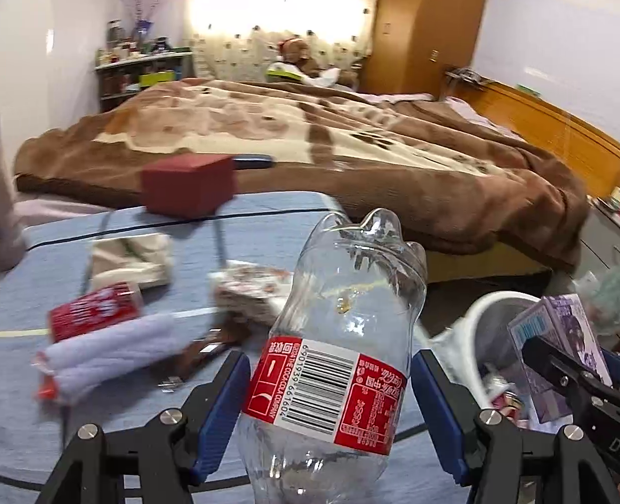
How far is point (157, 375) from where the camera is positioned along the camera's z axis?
208 millimetres

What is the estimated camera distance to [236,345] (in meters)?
0.244

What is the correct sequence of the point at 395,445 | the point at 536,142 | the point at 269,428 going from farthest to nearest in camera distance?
the point at 536,142
the point at 395,445
the point at 269,428

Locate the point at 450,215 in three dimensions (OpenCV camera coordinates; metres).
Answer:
(0.327, -0.091, 0.671)

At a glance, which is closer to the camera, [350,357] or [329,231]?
[350,357]

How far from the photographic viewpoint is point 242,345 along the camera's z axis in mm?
244

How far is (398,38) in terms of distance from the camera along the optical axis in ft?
5.631

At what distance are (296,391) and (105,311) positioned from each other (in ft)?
0.616

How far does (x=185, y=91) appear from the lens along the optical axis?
119.9 cm

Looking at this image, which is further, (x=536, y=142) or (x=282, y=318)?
(x=536, y=142)

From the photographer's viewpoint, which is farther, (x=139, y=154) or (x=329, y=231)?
(x=139, y=154)

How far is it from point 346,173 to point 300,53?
2023mm

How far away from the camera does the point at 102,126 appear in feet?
2.208

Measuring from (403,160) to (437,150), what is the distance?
23.2 cm

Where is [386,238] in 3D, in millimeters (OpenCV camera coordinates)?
(32, -6, 127)

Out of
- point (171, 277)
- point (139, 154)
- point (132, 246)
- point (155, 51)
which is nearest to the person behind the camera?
point (132, 246)

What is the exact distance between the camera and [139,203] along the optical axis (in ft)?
1.613

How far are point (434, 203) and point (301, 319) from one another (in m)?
0.632

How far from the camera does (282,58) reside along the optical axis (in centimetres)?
214.6

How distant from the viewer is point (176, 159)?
0.378 m

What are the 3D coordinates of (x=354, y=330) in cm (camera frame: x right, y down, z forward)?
(1.5, 2.7, 10.3)

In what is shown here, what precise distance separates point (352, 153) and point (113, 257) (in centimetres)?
69.6

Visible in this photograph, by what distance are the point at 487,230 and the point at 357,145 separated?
1.399ft
